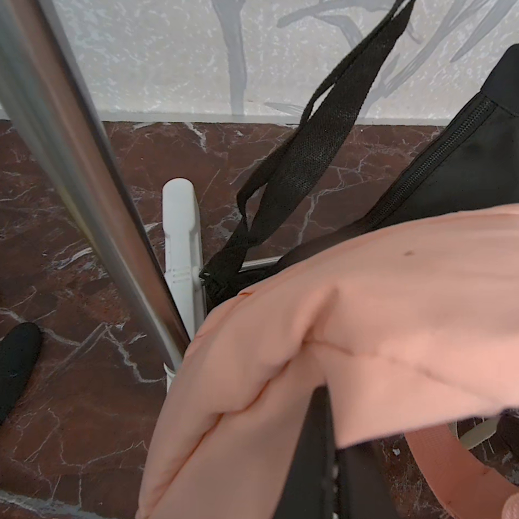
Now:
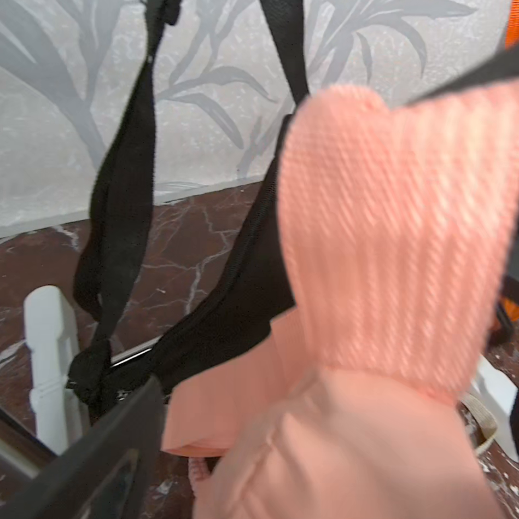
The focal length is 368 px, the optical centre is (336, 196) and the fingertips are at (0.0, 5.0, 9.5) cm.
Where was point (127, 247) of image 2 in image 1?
[311, 159]
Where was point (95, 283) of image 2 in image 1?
[260, 187]
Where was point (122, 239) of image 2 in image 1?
[309, 150]
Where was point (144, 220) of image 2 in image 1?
[340, 136]
